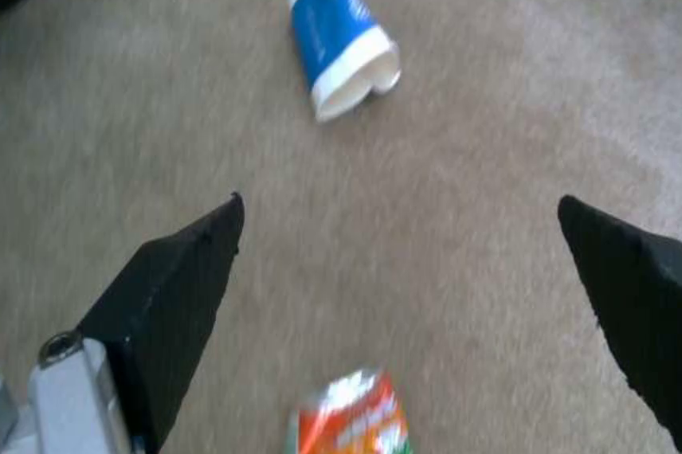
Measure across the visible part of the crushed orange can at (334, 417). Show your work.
True size ≈ 8.0 cm
Edges: (290, 419), (406, 415)
Apparent size = √((406 - 290)² + (419 - 415)²) = 116 px
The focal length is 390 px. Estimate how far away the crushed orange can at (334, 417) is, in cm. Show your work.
Distance = focal length × true size / apparent size = 390 × 8.0 / 116 = 26.9 cm
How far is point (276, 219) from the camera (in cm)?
34.5
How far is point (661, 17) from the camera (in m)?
0.599
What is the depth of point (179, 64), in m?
0.393
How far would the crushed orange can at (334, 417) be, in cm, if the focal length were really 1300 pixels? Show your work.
Distance = focal length × true size / apparent size = 1300 × 8.0 / 116 = 89.7 cm
